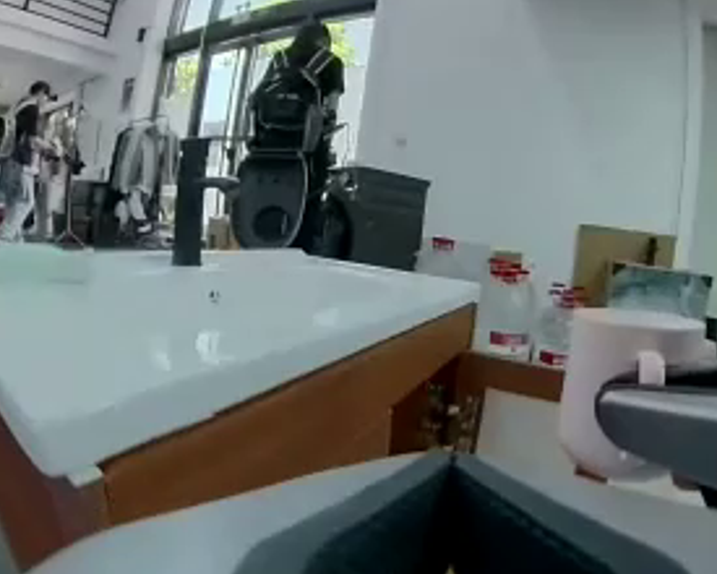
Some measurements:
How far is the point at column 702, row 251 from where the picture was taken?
6.0 ft
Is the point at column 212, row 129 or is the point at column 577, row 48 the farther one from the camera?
the point at column 212, row 129
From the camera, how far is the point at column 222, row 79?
13.5 ft
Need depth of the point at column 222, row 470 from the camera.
0.7 ft
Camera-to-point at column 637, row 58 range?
6.0 ft
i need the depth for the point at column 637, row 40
6.0 ft
